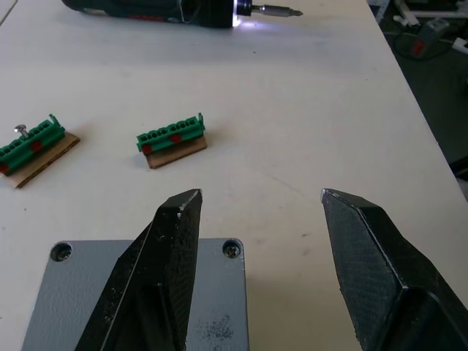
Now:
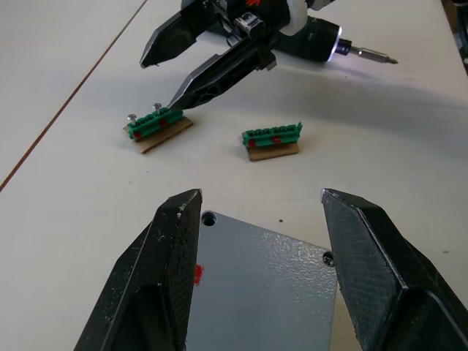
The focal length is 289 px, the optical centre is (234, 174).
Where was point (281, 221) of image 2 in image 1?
hidden
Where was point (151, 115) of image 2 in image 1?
[17, 141]
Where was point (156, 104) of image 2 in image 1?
[18, 127]
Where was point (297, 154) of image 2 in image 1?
[206, 149]
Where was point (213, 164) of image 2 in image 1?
[108, 182]
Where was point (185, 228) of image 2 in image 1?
on the gripper
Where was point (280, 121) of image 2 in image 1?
[184, 116]
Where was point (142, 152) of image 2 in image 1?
[16, 186]
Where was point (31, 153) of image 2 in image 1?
out of view
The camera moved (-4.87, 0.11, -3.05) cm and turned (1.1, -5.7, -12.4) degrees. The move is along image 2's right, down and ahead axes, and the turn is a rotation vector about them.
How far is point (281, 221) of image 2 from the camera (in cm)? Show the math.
In image 1: hidden, so can't triangulate
Depth by eye ≈ 21.0 cm
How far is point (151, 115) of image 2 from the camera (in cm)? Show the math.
In image 1: (17, 141)
Lens distortion: small
Without the rotation = (17, 141) rotated by (-1.1, 5.7, 12.4) degrees = (70, 109)
Parallax in x = 70 - 151 = -81 px
Pixels from centre = 70 - 234 = -164 px
Depth = (focal length * move right - pixels from centre * move ahead) / parallax = (289 * (-4.87) - (-164) * (-3.05)) / (-81) = (-1407.43 - 500.2) / (-81) = -1907.63 / (-81) = 23.6 cm
